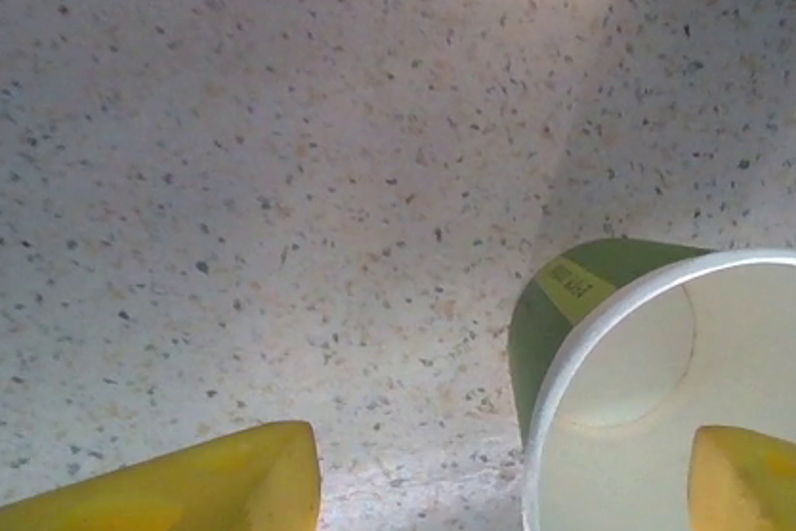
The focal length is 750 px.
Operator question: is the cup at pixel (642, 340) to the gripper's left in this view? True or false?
False.
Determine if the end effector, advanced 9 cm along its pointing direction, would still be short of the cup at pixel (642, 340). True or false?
True.
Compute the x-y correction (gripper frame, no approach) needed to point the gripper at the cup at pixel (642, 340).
Right by 4.6 cm, down by 8.3 cm.
